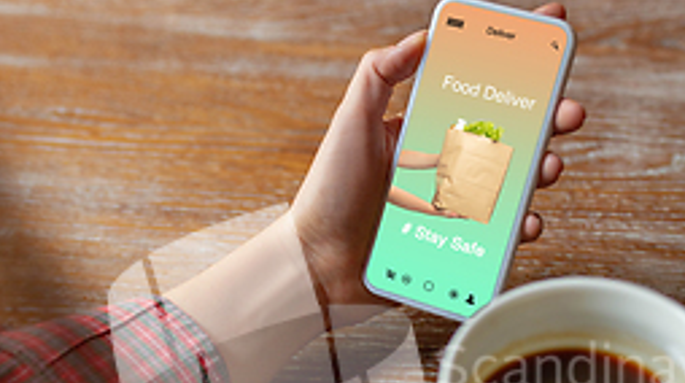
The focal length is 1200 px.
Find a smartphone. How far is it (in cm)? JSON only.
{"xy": [467, 155], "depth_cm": 51.9}
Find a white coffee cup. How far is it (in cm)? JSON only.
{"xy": [583, 330], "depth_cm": 43.0}
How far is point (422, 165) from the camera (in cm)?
52.3
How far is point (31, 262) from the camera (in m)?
0.553
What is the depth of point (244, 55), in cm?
63.9
